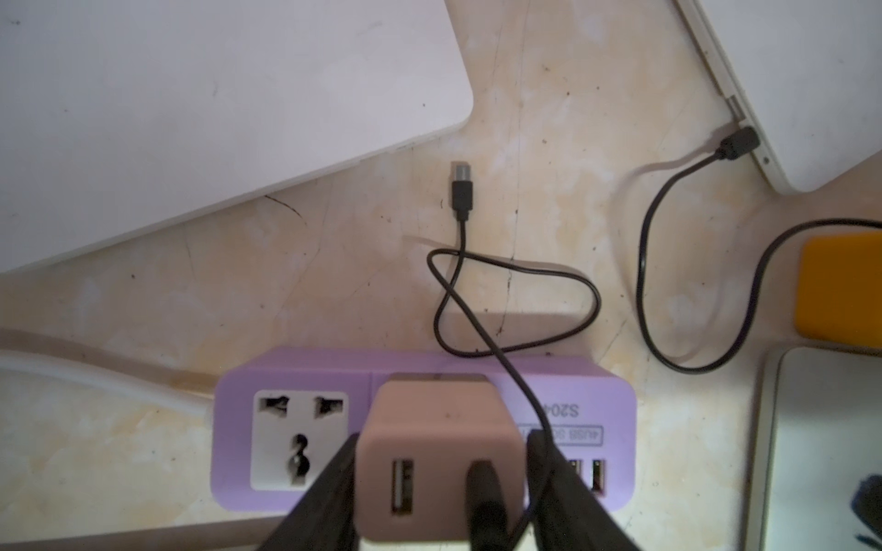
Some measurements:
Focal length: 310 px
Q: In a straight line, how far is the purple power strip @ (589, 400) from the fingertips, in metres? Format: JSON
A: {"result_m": 0.059}
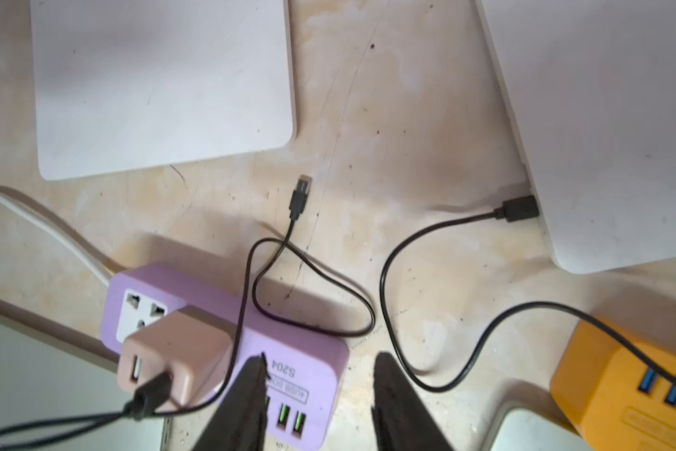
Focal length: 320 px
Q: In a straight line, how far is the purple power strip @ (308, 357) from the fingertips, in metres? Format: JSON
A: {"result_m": 0.078}
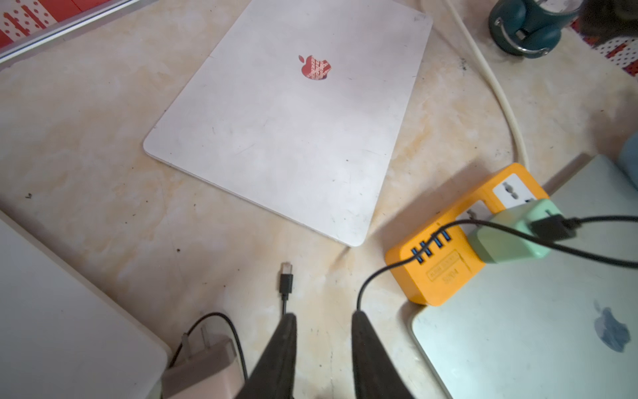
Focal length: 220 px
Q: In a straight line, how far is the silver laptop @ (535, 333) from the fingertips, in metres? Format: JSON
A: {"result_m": 0.205}
